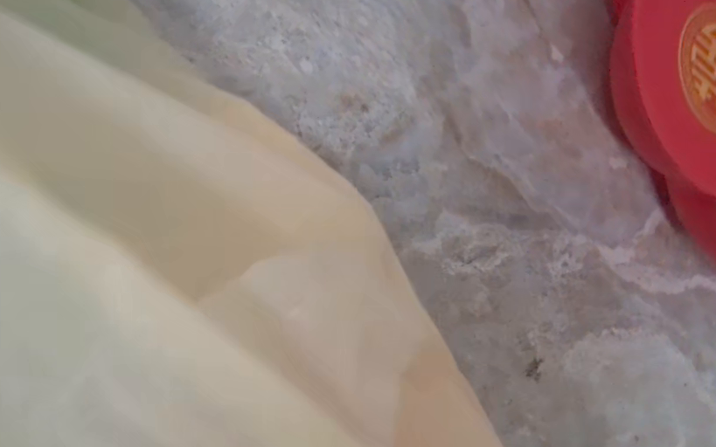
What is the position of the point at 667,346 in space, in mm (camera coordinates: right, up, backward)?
(144, -57, -304)

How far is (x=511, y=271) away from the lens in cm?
26.6

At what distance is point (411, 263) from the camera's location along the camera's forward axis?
0.242 m

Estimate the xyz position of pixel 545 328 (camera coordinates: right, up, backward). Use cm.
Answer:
(7.9, -4.5, -26.9)

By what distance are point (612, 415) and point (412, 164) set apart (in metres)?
0.142

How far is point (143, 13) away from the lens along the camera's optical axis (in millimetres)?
209

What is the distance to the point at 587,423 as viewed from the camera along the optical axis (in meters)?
0.271

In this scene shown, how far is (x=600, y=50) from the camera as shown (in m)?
0.313

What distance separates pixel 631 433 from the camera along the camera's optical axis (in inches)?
11.13

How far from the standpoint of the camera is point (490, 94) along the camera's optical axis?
0.277 metres

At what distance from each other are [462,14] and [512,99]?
1.56 inches

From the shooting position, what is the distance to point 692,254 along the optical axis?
1.057ft

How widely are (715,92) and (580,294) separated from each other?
0.431ft

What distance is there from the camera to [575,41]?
0.306m

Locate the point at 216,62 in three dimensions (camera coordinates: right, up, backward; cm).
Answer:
(-5.3, 5.3, -22.0)

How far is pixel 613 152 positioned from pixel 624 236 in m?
0.036

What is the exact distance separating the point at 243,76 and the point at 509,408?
0.537 feet

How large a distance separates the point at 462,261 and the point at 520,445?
77 millimetres
